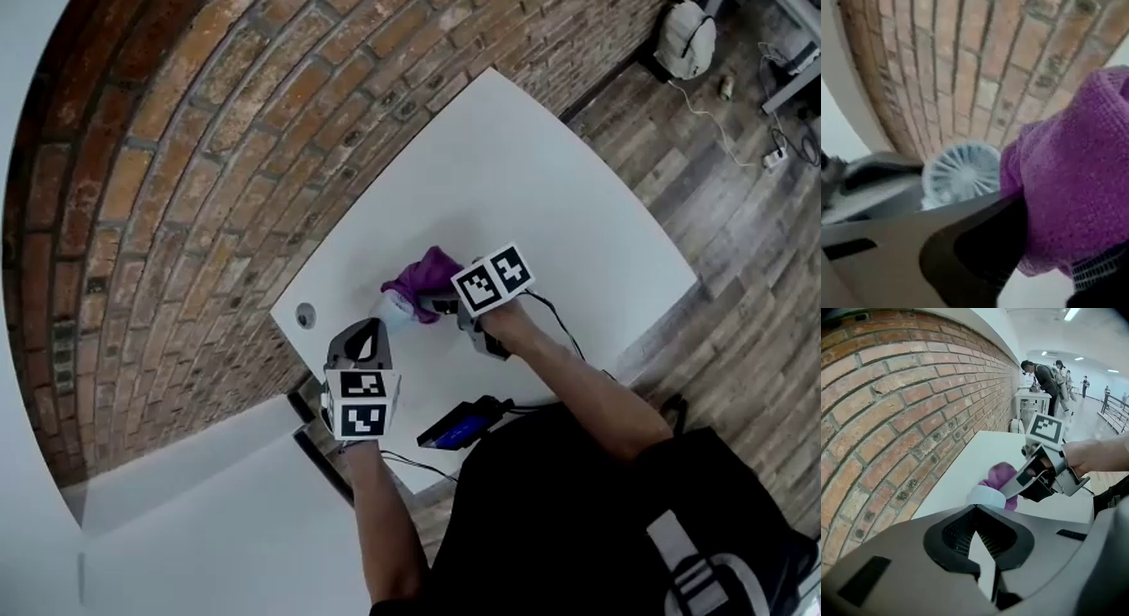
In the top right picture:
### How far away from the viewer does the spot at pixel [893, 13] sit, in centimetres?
35.5 centimetres

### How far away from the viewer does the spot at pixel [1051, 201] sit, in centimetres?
7.9 centimetres

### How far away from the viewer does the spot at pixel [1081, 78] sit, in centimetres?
28.8 centimetres

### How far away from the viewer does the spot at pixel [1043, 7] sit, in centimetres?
21.1 centimetres

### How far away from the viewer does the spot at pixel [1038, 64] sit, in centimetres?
30.6 centimetres

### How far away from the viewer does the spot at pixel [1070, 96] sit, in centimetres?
33.8 centimetres

